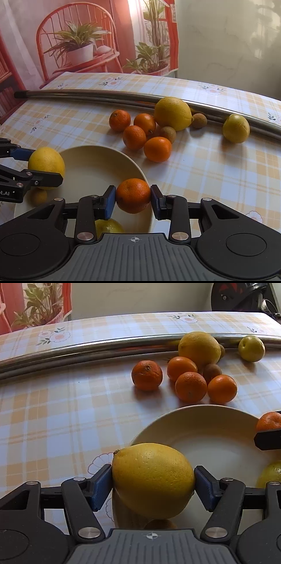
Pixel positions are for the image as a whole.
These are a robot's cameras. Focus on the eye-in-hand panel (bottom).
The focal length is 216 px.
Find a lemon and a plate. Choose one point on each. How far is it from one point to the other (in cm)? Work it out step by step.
Lemon: pixel (153, 480), depth ~ 12.0 cm
Plate: pixel (214, 422), depth ~ 22.7 cm
Gap across the image ~ 7.3 cm
Depth gap = 22.7 - 12.0 = 10.7 cm
Distance = sqrt(gap across the image**2 + depth gap**2) = sqrt(7.3**2 + 10.7**2) = 13.0 cm
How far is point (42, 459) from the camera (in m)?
0.194
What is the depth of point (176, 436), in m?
0.216
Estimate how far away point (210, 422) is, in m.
0.227
